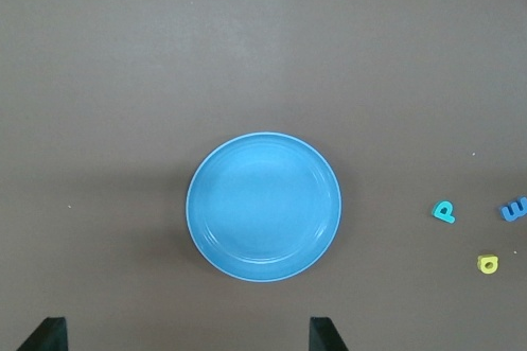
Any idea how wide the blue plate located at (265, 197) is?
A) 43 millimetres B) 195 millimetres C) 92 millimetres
B
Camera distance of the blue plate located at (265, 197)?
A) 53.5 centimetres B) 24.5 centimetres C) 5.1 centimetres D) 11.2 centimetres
A
